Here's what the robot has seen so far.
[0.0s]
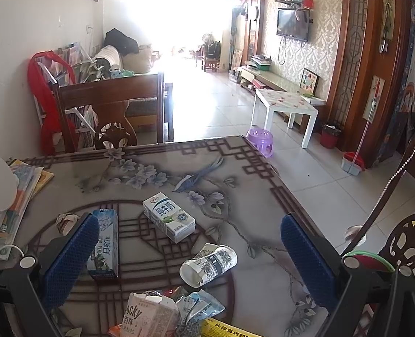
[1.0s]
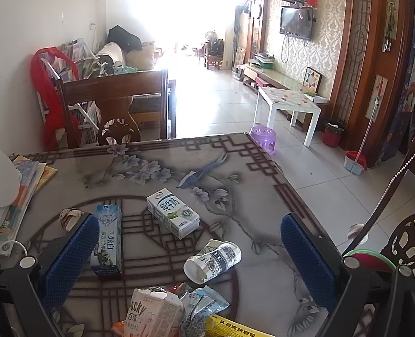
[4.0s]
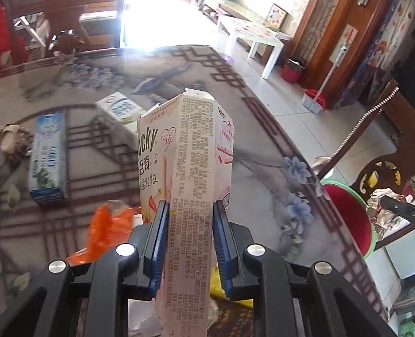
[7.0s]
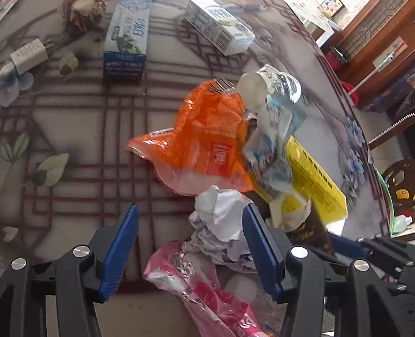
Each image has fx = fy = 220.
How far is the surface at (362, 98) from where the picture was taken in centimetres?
188.0

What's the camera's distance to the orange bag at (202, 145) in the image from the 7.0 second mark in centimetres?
19.3

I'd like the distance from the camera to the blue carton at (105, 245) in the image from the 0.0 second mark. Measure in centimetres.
35.9

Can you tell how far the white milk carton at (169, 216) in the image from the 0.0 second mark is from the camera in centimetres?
43.2

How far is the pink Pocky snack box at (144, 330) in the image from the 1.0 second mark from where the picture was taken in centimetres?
21.3

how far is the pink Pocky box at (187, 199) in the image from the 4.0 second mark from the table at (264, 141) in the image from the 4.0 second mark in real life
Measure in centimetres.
35.0

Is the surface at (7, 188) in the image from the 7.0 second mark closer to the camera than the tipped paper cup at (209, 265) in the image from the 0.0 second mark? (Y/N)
Y

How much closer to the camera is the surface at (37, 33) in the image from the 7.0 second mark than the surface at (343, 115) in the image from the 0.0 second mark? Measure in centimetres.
198.9

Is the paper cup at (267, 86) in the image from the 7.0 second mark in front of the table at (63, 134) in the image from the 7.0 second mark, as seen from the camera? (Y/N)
N

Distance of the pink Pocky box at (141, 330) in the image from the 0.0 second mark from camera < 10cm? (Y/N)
N

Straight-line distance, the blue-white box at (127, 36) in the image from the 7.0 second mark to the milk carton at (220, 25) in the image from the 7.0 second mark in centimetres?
13.8

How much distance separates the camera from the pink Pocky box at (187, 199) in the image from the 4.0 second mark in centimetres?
11.5

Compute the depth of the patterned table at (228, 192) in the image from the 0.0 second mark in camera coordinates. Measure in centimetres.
55.8

